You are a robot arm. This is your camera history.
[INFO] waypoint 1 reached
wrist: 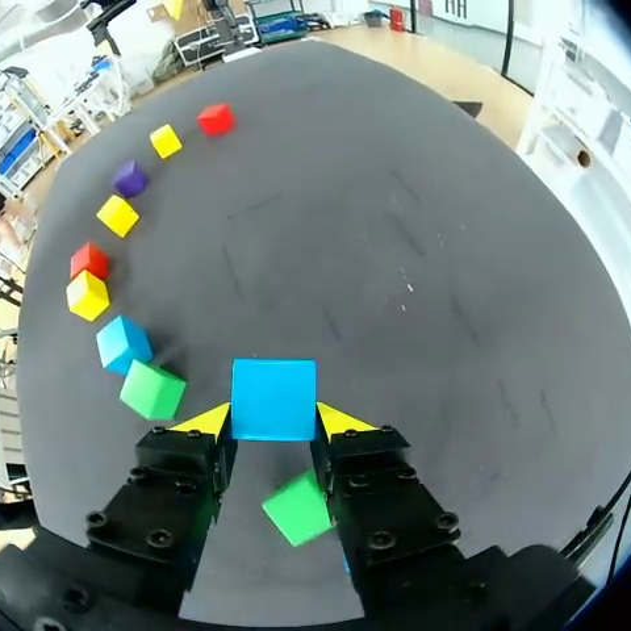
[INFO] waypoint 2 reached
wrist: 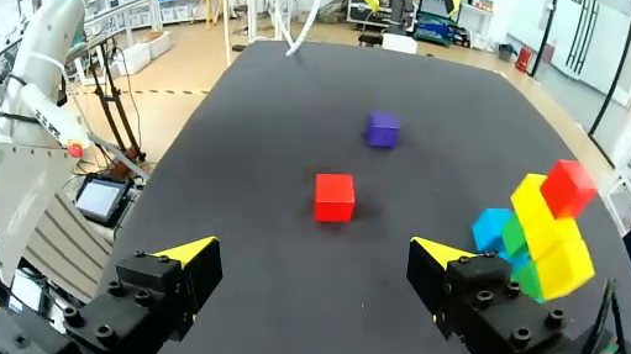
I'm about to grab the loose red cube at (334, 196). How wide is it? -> 3.2 centimetres
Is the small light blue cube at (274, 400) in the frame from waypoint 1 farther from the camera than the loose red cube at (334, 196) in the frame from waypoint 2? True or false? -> false
